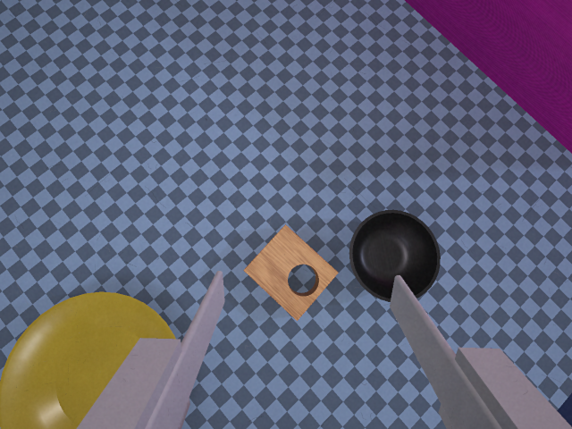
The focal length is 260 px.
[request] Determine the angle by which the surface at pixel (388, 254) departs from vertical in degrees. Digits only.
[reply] 90
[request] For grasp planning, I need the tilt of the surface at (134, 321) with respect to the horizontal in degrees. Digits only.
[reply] 28
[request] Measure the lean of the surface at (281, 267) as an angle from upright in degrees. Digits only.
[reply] 90
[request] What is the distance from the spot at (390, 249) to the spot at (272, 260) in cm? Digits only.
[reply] 12
